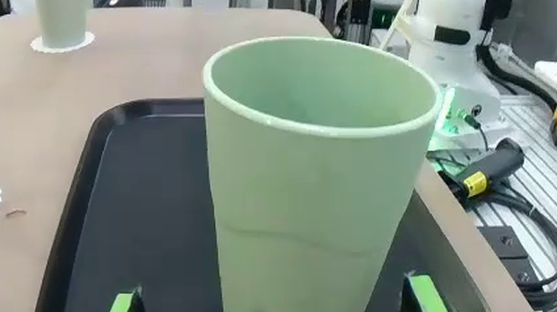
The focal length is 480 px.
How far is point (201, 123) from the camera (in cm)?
45.5
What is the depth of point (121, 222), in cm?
32.0
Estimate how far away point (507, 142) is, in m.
0.667
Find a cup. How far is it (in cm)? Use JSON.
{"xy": [333, 96], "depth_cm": 20.8}
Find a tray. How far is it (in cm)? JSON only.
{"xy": [137, 227], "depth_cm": 31.8}
